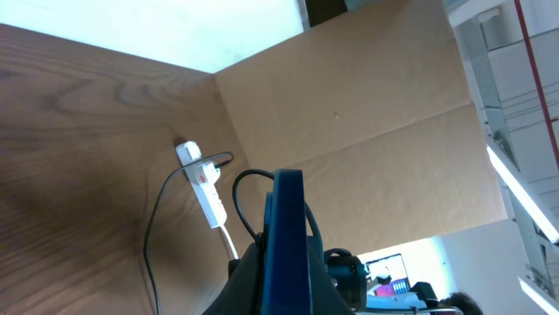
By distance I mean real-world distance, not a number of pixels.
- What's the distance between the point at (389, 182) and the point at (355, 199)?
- approximately 13.0 cm
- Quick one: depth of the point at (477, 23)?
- approximately 267.6 cm
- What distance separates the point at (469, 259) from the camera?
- approximately 336.5 cm
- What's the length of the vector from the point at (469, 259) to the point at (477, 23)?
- approximately 262.2 cm
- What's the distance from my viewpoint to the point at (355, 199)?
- approximately 100.2 cm
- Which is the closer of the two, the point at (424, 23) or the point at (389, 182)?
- the point at (424, 23)
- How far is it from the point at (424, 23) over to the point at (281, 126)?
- approximately 54.1 cm
